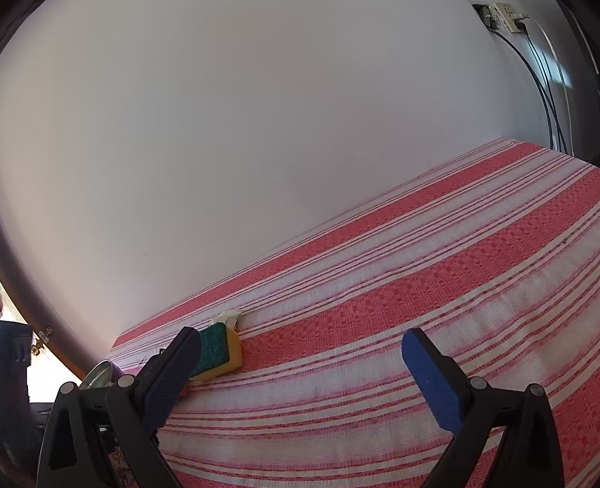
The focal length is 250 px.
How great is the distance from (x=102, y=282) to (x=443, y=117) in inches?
34.38

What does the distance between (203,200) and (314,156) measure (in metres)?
0.207

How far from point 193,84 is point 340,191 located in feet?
1.036

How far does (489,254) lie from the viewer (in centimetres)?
17.3

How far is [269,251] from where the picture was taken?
1.495ft

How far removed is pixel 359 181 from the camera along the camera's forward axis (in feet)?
1.313

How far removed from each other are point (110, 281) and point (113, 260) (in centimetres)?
8.1

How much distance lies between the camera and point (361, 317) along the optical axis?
206 mm

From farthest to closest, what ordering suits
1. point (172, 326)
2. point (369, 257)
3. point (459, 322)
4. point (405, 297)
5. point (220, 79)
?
point (172, 326), point (220, 79), point (369, 257), point (405, 297), point (459, 322)

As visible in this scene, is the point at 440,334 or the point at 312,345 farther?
the point at 312,345

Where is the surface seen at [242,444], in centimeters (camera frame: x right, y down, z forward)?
(-4.6, 15.9, 14.5)

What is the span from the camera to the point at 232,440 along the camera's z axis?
15.1 cm

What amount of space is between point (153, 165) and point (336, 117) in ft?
1.093

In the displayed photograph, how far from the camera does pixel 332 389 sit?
0.158 metres

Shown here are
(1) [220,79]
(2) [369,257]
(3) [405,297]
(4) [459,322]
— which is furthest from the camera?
(1) [220,79]

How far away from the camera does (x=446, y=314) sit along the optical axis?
15.7cm

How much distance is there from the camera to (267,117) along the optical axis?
0.352m

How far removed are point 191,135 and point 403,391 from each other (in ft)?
1.449

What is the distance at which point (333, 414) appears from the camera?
0.456ft

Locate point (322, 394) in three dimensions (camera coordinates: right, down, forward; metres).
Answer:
(0.017, 0.112, 0.159)

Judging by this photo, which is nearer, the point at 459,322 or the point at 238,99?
the point at 459,322

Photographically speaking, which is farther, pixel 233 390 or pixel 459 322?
pixel 233 390

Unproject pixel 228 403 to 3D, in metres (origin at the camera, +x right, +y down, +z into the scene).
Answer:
(-0.069, 0.151, 0.192)
